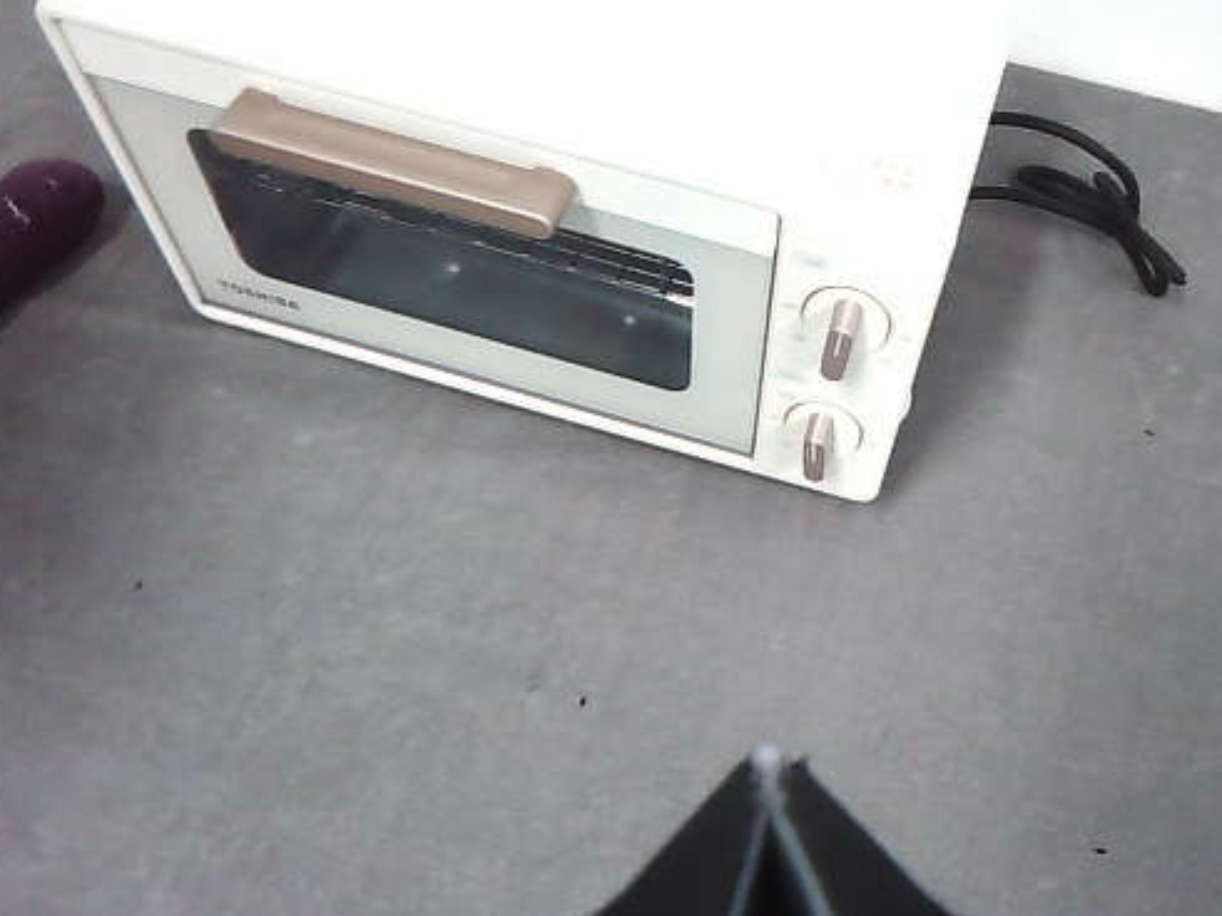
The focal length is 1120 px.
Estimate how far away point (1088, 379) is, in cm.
65.4
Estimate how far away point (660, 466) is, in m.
0.597
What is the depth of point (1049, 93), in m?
0.774
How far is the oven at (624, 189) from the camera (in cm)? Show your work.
Actual span ≈ 36.7 cm
Edge pixels: (47, 35), (942, 274)
Apparent span = √((942 - 47)² + (274 - 35)²) = 926 px
Depth = focal length · actual span / apparent span = 1120 · 36.7 / 926 = 44.4 cm
